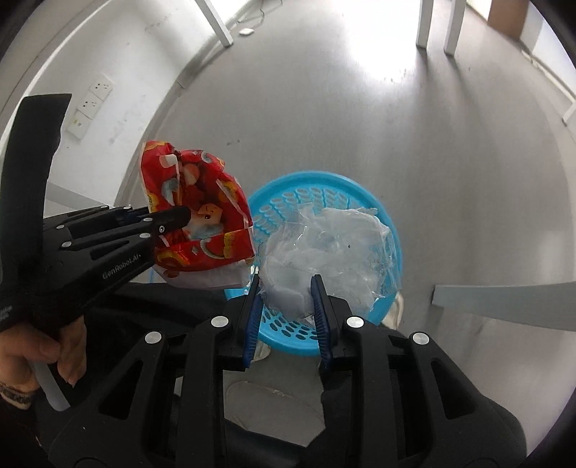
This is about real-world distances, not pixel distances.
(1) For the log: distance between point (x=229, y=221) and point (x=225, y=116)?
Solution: 70.8 centimetres.
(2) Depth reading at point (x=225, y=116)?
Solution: 72.2 centimetres.
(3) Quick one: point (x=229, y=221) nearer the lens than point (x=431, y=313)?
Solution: Yes.
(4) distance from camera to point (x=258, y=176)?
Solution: 62.7 centimetres.
